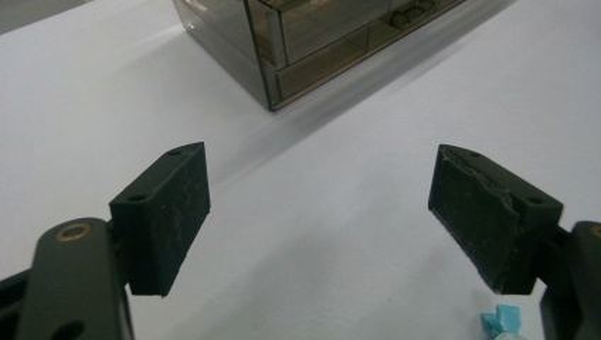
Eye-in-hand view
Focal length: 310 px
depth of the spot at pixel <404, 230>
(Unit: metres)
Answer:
0.144 meters
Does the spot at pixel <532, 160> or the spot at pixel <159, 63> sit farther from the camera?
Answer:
the spot at pixel <159, 63>
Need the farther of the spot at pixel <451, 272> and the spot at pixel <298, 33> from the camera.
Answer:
the spot at pixel <298, 33>
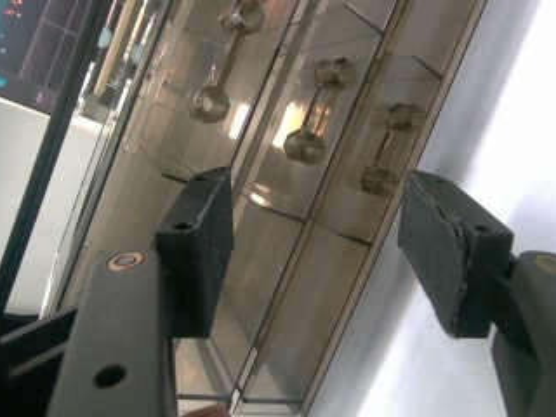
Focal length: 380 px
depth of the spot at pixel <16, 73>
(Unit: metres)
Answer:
1.192 meters
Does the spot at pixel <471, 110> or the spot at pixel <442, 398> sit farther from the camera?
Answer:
the spot at pixel <471, 110>
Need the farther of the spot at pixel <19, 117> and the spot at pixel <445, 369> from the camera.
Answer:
the spot at pixel <19, 117>
